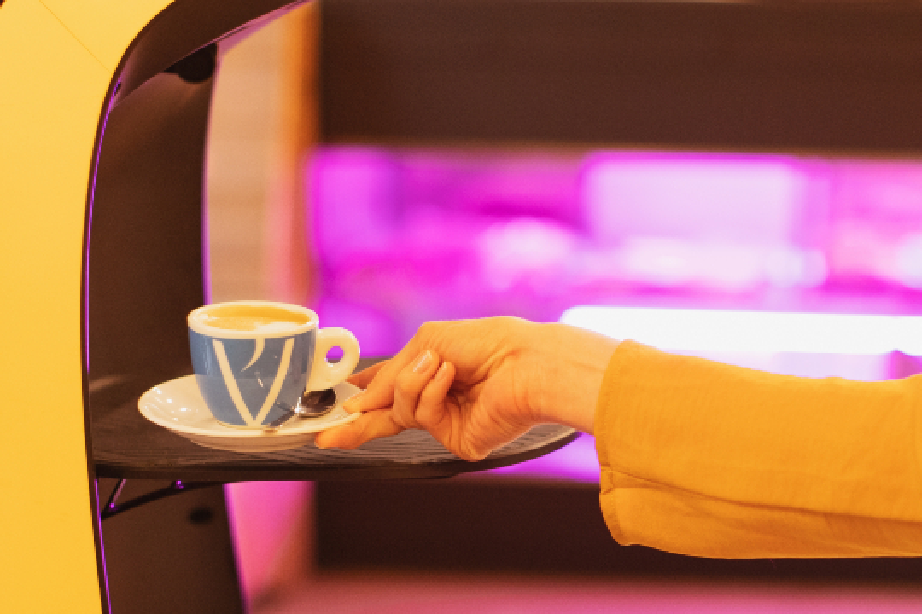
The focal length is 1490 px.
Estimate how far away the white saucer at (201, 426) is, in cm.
93.2
